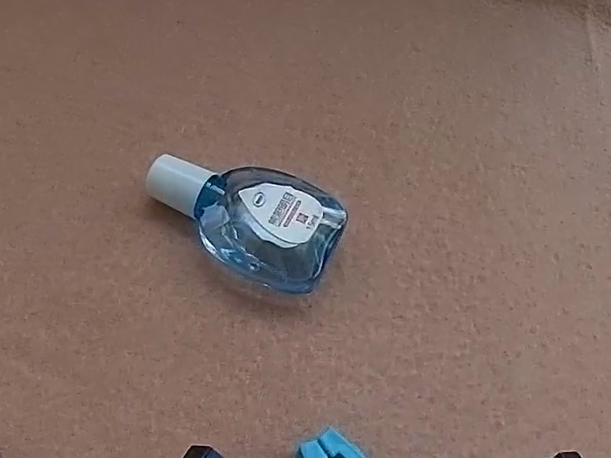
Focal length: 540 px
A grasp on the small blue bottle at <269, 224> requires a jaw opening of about 0.027 m.
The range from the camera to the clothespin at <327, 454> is 0.123 m.
